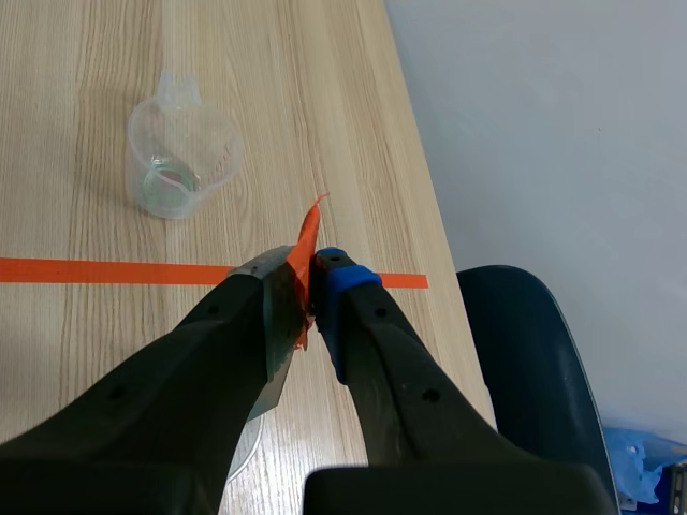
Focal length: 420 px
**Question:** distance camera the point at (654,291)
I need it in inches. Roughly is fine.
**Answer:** 45 in.

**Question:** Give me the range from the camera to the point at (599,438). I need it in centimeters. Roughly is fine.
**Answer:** 54 cm.

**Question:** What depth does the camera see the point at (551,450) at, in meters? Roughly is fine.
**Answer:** 0.54 m.

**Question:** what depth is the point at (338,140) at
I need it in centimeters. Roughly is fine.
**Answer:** 59 cm.

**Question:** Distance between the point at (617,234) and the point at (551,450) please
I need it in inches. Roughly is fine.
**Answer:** 29 in.

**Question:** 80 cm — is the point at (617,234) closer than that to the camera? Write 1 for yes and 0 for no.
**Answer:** 0

